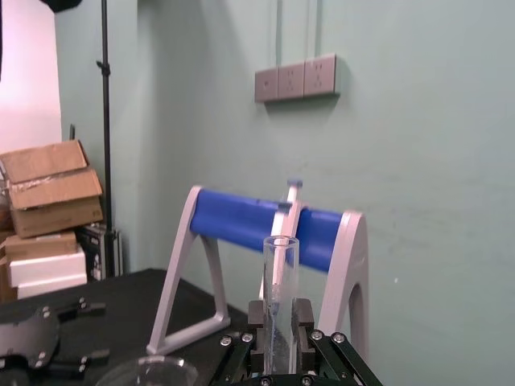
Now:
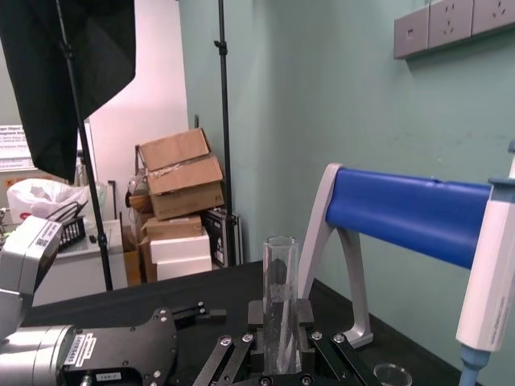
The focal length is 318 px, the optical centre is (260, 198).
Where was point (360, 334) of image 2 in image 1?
[220, 319]
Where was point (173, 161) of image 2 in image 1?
[43, 173]
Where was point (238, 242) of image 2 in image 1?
[118, 258]
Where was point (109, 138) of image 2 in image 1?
out of view
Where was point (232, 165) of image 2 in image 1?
[112, 180]
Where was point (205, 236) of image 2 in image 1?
[80, 254]
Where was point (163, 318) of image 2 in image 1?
[46, 314]
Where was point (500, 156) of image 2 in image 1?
[324, 182]
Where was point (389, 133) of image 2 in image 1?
[253, 160]
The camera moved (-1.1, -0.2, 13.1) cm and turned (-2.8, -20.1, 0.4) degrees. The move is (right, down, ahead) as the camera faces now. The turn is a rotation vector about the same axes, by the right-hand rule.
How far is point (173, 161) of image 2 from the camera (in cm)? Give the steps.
In image 1: (43, 173)
Lens distortion: small
Corrected for the turn = (43, 173) rotated by (2.8, 20.1, -0.4) degrees = (179, 163)
Shift in x = 179 - 173 = 6 px, too small to triangulate
Depth by eye ~ 174.9 cm
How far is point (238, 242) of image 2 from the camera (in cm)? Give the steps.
In image 1: (118, 258)
Lens distortion: small
Corrected for the turn = (118, 258) rotated by (2.8, 20.1, -0.4) degrees = (239, 238)
Shift in y = 238 - 242 = -4 px, too small to triangulate
Depth by eye ~ 175.6 cm
